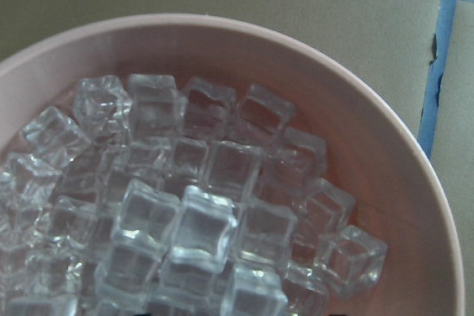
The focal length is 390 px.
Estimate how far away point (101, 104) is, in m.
0.163
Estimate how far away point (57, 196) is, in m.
0.171
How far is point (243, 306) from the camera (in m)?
0.147
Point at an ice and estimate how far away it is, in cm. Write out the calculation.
Pixel: (349, 259)
Edge pixels: (317, 246), (378, 277)
Apparent size = sqrt((378 - 317)^2 + (277 - 246)^2) = 68 px
Physical size ≈ 2.9 cm
Depth = focal length * physical size / apparent size = 390 * 2.9 / 68 = 16.6 cm
